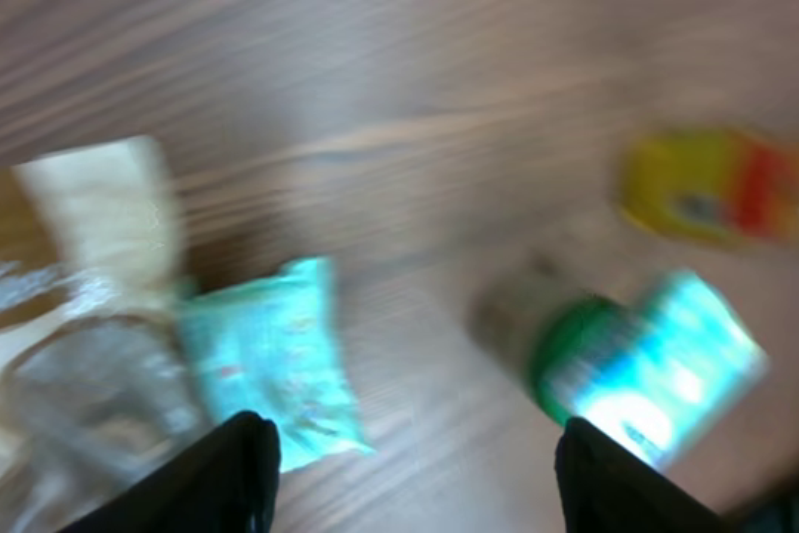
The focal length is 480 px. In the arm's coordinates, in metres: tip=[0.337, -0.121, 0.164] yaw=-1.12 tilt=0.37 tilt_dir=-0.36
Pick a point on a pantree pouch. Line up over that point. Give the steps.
Pantree pouch: pixel (258, 338)
Spot straight below the gripper: (329, 280)
Error right in the image ≈ -0.033 m
Error up in the image ≈ -0.024 m
Image right, in the arm's axes = (cos(yaw), sin(yaw)) = (cos(-1.12), sin(-1.12)) = (0.436, -0.900)
Image up, in the arm's axes = (-sin(yaw), cos(yaw)) = (0.900, 0.436)
Move = error right * image right + error up * image up = -0.033 * (0.436, -0.900) + (-0.024) * (0.900, 0.436) = (-0.036, 0.019) m
Goal = tip + move = (0.337, -0.121) + (-0.036, 0.019) = (0.301, -0.102) m
Distance to move = sqrt((-0.036)^2 + 0.019^2) = 0.041 m
Lined up before moving (within 0.02 m)? 0.041 >= 0.02, so no
